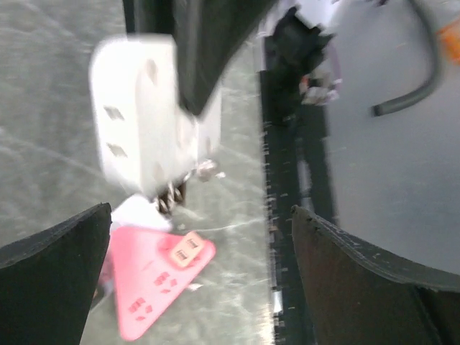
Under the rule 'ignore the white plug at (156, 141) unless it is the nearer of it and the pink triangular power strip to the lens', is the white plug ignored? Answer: no
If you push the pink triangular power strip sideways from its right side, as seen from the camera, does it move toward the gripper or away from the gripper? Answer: away from the gripper
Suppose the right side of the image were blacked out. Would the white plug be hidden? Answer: no
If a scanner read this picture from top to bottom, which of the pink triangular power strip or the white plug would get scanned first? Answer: the white plug
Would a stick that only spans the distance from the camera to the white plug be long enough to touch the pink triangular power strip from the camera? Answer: no
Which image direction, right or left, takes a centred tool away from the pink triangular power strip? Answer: right
